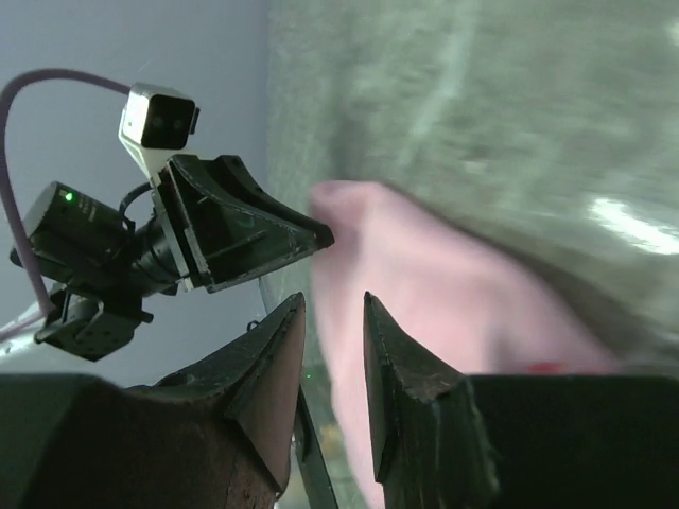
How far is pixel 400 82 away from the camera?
0.775 feet

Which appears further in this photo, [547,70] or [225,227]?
[225,227]

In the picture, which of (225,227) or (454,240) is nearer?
(454,240)

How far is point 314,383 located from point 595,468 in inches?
19.47

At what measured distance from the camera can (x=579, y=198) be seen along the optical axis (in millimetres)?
132

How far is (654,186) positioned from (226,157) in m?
0.286

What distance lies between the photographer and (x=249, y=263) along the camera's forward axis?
11.56 inches

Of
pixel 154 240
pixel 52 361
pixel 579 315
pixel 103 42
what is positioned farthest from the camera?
pixel 103 42

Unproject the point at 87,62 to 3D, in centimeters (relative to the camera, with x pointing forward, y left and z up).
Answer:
(56.7, 35.8, 26.2)

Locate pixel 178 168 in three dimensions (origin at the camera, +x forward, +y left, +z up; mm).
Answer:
(292, 119, 59)

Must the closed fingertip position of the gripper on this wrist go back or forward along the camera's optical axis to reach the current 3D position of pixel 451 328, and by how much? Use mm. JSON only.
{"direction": "forward", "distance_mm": 33}

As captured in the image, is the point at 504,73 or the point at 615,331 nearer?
the point at 615,331

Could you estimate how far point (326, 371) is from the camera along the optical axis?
444 millimetres

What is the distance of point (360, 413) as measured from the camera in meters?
0.281

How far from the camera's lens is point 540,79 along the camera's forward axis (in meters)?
0.143

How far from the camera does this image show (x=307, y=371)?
53.3 centimetres

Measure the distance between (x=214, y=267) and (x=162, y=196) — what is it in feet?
0.213

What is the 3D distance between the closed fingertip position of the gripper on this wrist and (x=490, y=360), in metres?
0.065

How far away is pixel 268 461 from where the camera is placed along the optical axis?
0.085 meters

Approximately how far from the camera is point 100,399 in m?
0.035

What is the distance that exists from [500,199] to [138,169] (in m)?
0.648

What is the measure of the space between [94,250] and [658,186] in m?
0.343

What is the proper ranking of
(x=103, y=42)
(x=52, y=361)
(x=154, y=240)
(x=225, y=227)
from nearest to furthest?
(x=225, y=227) → (x=154, y=240) → (x=52, y=361) → (x=103, y=42)

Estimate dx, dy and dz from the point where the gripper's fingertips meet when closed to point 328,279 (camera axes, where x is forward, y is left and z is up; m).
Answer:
(0.164, 0.009, -0.002)

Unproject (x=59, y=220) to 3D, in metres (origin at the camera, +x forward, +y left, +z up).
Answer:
(0.295, 0.206, 0.023)

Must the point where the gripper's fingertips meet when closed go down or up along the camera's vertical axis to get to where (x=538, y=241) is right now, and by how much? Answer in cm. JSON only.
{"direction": "up", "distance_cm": 2.3}

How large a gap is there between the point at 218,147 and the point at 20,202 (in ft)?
1.020
